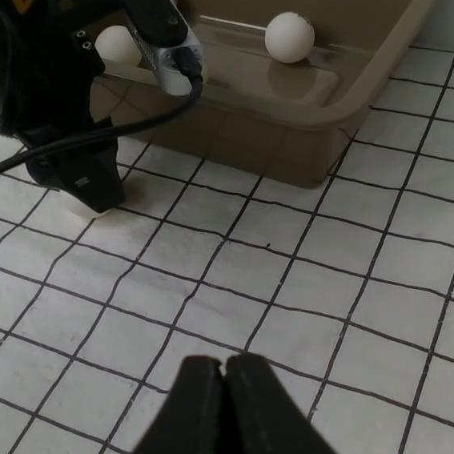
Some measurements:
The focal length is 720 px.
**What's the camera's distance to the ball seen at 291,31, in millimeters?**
593 mm from the camera.

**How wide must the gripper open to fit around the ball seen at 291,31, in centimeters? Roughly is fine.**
I'd estimate 4 cm.

